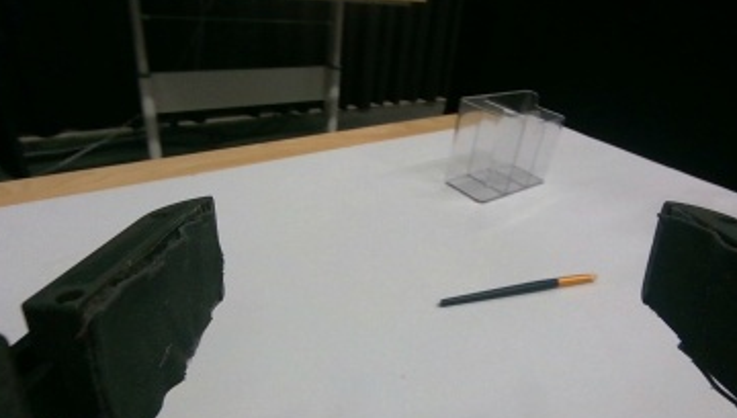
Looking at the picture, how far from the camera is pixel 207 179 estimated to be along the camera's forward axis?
477 millimetres

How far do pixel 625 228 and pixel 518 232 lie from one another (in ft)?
0.43

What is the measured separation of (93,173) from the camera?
1.646ft

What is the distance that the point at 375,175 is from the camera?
1.715 ft

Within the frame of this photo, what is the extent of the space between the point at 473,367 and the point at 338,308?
102 mm

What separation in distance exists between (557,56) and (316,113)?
5.064ft

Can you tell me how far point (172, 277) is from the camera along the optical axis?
0.07 metres

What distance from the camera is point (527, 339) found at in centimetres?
31.2

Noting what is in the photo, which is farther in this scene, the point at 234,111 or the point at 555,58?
the point at 234,111

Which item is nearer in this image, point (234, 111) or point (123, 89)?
point (123, 89)

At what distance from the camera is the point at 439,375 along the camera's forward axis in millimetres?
278

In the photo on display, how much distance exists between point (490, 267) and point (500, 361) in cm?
10.6

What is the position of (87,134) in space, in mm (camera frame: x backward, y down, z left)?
(-2018, -332, 1244)

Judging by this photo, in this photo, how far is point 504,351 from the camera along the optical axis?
30.0 cm

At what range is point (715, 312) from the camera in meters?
0.07

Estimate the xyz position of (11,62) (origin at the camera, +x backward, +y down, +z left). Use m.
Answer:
(-1.762, -0.564, 1.371)

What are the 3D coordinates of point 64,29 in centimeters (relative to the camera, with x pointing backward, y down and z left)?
(-179.1, -70.7, 119.5)

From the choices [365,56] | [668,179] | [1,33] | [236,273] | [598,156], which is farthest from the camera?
[365,56]

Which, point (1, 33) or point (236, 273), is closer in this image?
point (236, 273)

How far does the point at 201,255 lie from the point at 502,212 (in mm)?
430

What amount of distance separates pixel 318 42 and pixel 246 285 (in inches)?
82.73

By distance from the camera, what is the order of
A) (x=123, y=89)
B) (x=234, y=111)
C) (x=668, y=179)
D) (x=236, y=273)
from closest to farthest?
(x=236, y=273) → (x=668, y=179) → (x=123, y=89) → (x=234, y=111)

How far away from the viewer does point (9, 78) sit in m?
1.78
